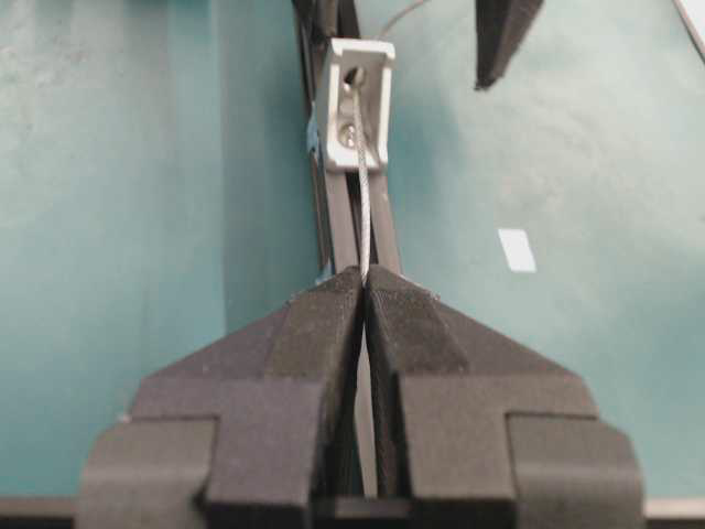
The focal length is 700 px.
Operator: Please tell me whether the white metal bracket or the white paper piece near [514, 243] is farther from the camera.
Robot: white paper piece
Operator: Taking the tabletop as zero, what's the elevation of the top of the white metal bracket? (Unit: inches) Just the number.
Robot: 2.5
